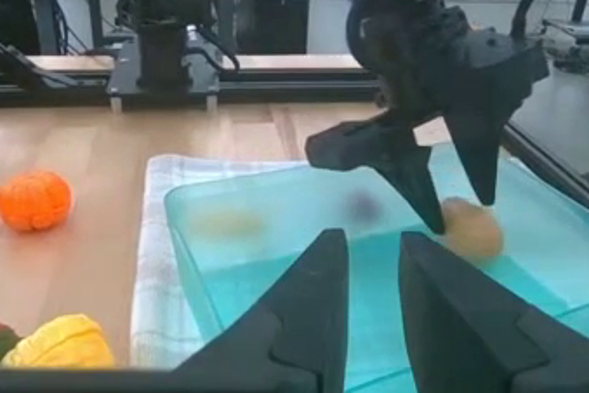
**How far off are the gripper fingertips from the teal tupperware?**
About 0.329m.

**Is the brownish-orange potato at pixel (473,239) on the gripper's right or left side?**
Pretty sure it's right.

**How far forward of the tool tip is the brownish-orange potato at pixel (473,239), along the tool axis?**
Estimated 0.262m.

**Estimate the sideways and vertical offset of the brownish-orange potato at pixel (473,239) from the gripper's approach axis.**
Go 0.102m to the right and 0.129m down.

